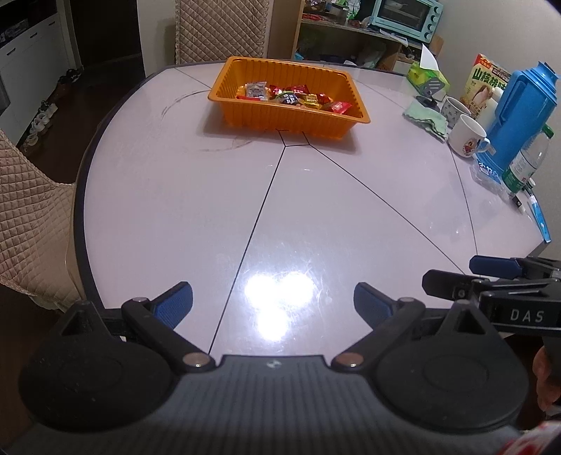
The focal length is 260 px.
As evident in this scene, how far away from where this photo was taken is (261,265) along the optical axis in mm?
311

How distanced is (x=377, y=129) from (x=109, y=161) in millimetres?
533

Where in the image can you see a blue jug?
(519, 116)

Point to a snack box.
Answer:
[487, 84]

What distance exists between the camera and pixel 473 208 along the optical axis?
42.3cm

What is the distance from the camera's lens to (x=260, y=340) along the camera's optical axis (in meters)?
0.26

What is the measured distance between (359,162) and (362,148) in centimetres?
4.7

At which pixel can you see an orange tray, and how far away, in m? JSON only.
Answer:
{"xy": [245, 116], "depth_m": 0.427}

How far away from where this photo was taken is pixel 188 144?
41.3cm

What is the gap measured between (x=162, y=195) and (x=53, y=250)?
58.6 cm

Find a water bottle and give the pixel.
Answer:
(526, 165)

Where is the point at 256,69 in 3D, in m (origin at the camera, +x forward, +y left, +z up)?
(0.513, 0.038, 0.338)

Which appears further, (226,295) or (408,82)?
(408,82)

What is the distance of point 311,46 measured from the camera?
1.31 metres

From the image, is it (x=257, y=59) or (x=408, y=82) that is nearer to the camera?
(x=257, y=59)

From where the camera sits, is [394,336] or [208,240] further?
[208,240]

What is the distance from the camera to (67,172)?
1.27 m

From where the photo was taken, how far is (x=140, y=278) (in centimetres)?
28.1

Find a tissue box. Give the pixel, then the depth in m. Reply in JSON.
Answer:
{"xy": [428, 77], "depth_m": 0.639}

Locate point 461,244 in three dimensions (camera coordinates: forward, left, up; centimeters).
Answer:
(36.7, -32.6, -4.1)

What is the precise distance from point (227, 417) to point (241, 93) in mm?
572

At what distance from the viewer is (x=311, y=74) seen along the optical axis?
0.52 meters
